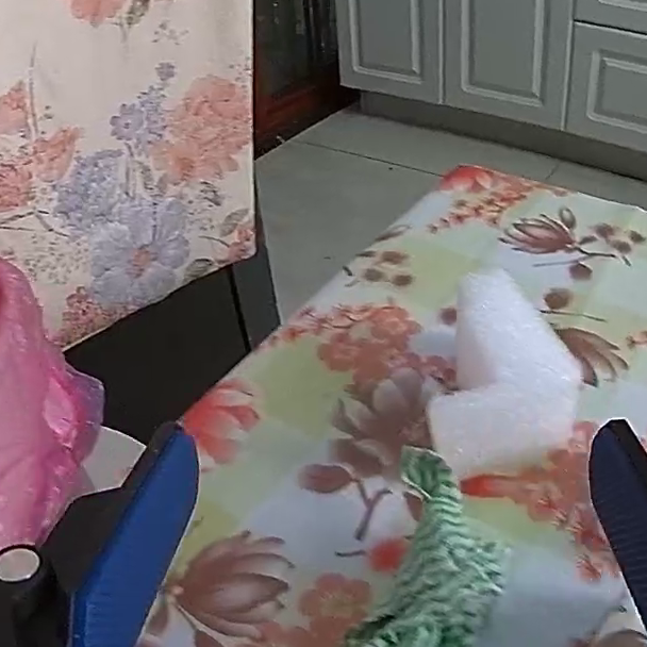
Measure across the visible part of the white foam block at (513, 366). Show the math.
Actual size ≈ 8.0 cm
Edges: (486, 472), (531, 302)
Apparent size = √((531 - 486)² + (472 - 302)²) = 176 px
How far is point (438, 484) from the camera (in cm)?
24.8
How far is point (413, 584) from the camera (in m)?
0.21
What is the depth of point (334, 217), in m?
1.64
